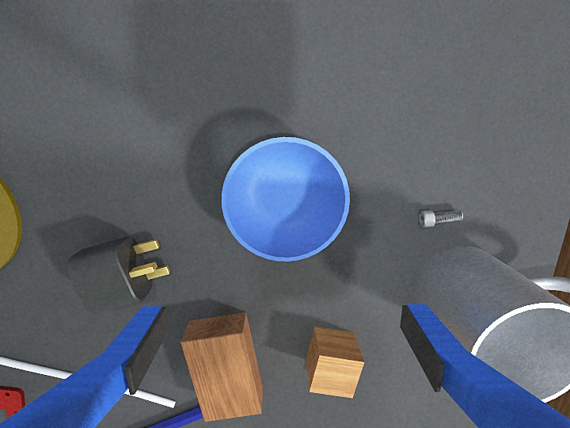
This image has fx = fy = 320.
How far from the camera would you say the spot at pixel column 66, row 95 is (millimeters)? about 216 millimeters
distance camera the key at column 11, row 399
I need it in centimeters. about 28 centimeters
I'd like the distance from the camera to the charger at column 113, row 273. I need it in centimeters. about 22 centimeters
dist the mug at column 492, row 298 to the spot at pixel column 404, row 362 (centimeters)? about 13 centimeters
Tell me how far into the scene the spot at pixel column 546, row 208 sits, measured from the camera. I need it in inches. about 10 inches
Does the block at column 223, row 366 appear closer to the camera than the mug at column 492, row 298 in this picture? no
